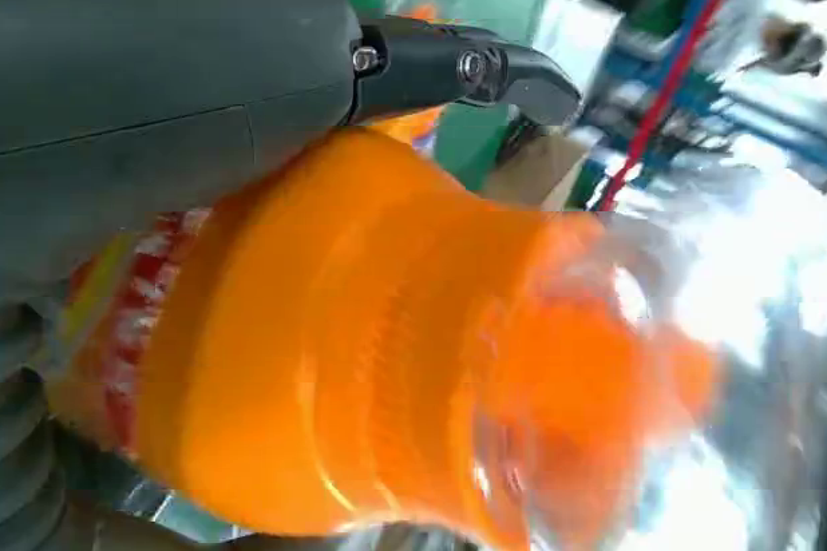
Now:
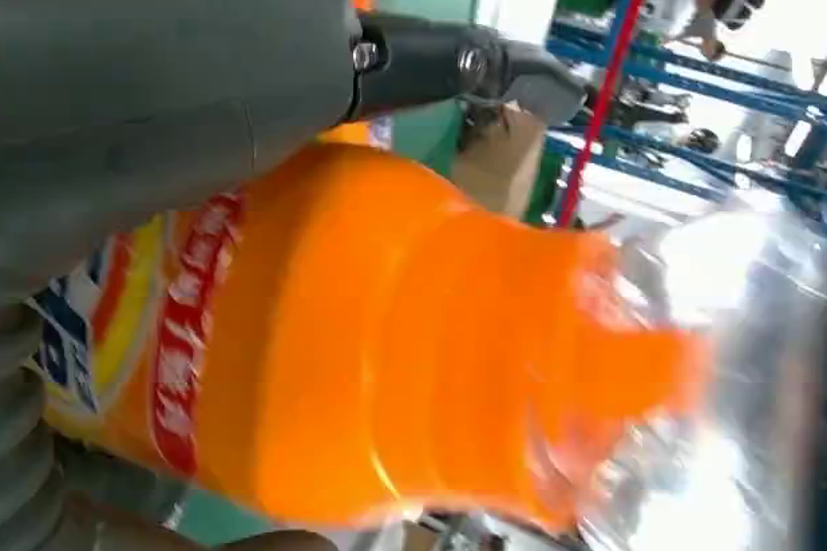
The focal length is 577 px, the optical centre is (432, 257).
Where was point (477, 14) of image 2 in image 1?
[536, 34]
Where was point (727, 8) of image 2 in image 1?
[787, 52]
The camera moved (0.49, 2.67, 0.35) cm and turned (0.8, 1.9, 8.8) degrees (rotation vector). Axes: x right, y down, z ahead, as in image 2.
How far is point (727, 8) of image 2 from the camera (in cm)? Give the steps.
Same point in image 1: (787, 52)
Lens distortion: small
Without the rotation = (787, 52) rotated by (-0.8, -1.9, -8.8) degrees = (726, 16)
Shift in y = 16 - 8 = 8 px, too small to triangulate
Estimated depth ≈ 211.5 cm
